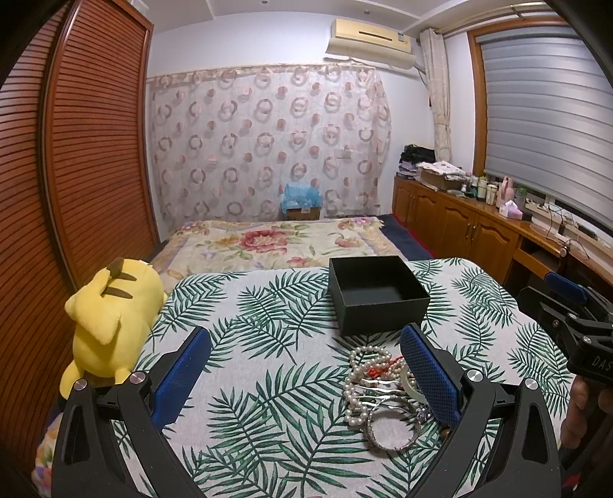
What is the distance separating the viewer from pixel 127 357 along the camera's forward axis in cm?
40.0

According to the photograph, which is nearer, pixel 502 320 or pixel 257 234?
pixel 502 320

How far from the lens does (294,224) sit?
1478 millimetres

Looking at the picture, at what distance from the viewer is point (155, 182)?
1840mm

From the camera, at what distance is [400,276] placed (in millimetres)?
386

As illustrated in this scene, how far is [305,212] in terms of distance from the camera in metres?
2.019

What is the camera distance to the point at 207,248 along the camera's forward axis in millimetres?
1157

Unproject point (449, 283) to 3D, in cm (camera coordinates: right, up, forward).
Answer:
(29.3, -4.6, 41.6)

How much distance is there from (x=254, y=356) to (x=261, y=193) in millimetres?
2009

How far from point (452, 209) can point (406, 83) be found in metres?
1.468

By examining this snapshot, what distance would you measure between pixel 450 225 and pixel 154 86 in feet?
9.324

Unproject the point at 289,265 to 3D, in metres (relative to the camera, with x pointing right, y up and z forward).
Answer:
(-0.073, -0.021, 1.036)

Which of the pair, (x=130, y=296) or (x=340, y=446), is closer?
(x=340, y=446)

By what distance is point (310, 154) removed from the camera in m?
2.033

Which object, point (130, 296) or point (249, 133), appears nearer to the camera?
point (130, 296)

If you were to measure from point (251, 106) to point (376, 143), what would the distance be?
48.04 inches

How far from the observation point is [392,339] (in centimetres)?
30.2
